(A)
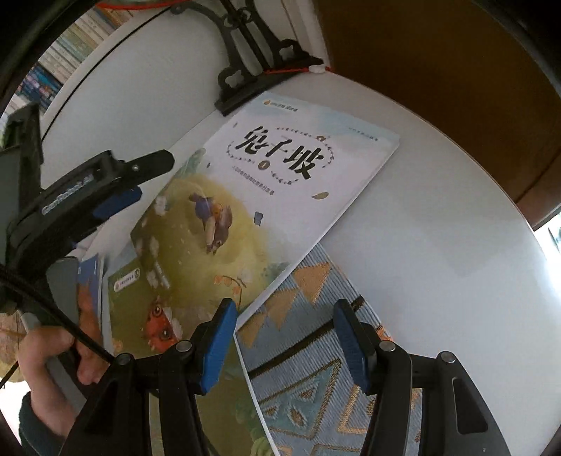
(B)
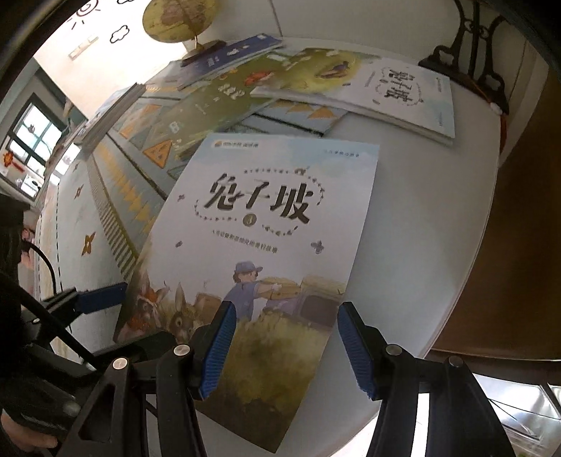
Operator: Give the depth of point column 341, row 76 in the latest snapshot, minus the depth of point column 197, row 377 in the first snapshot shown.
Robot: 14.6cm
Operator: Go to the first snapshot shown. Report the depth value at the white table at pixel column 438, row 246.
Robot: 11.4cm
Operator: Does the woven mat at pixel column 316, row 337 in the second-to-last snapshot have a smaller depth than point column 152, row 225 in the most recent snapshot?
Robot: yes
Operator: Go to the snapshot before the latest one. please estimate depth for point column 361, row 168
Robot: 14.4cm
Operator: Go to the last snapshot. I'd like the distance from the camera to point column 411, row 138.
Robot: 15.6cm
